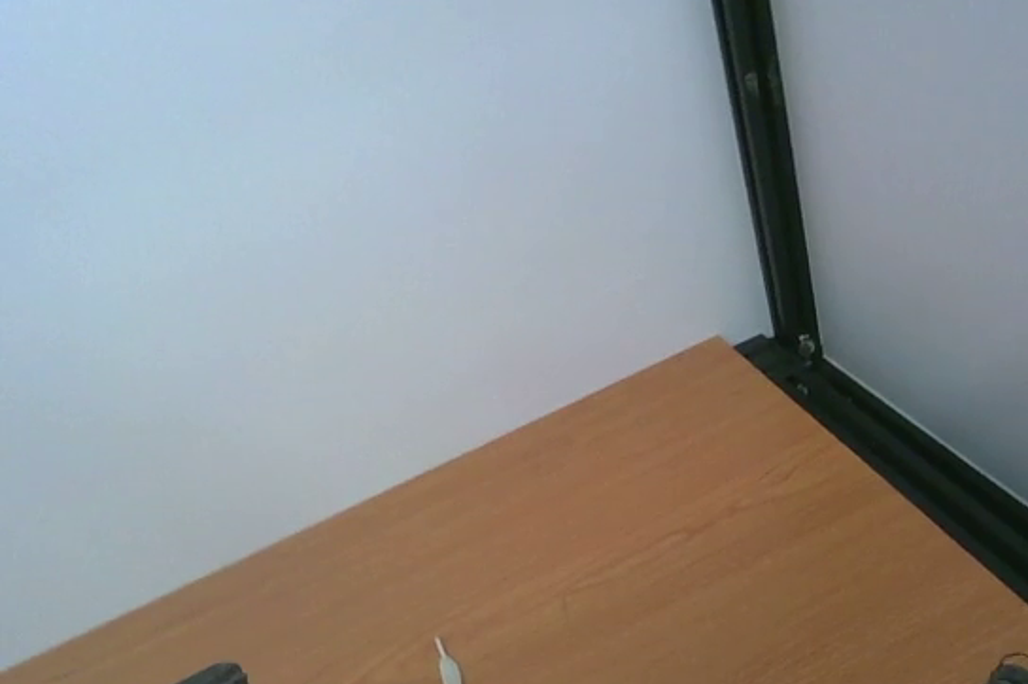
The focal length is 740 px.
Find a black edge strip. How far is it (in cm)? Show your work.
Location: (766, 95)
Opposite edges: (745, 174), (793, 166)
Size in the image = sqrt((793 - 745)**2 + (174 - 166)**2) = 49 px
Actual size ~ 3.6 cm
Distance from the camera = focal length * actual size / size in the image = 740 * 3.6 / 49 = 54.4 cm
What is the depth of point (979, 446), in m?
0.482
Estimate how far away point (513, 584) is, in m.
0.478
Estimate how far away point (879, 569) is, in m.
0.400
